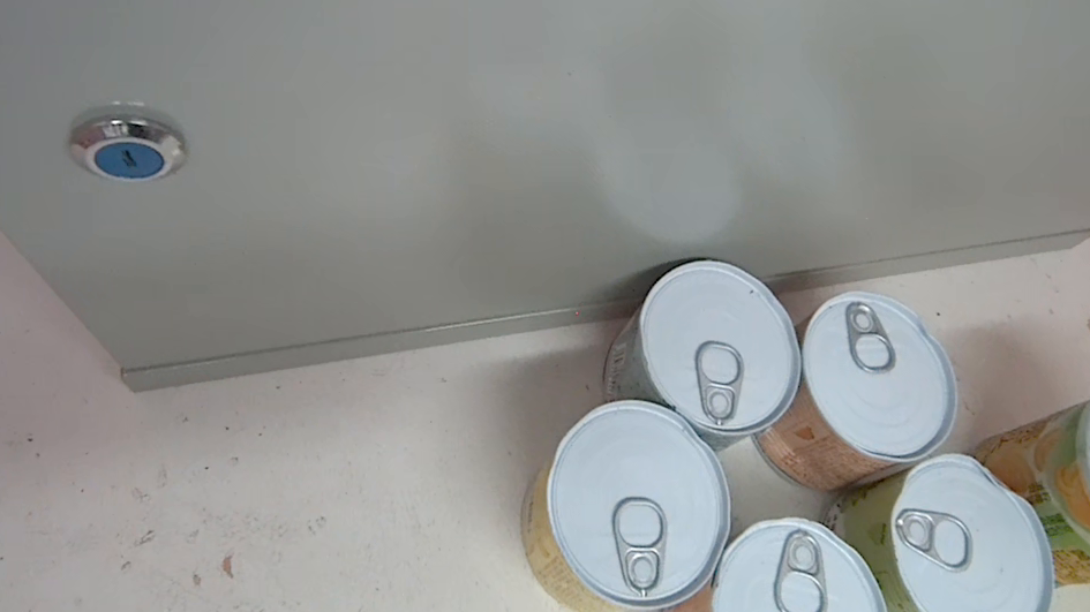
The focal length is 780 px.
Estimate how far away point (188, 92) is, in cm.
18.8
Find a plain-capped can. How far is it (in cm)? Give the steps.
Position in the image: (707, 359)
Edge pixels: (636, 316), (796, 389)
Size in the image = sqrt((796 - 636)^2 + (389 - 316)^2) = 176 px
Physical size: about 7.7 cm
Depth = focal length * physical size / size in the image = 780 * 7.7 / 176 = 34.1 cm
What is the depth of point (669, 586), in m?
0.297
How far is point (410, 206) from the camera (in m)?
0.259
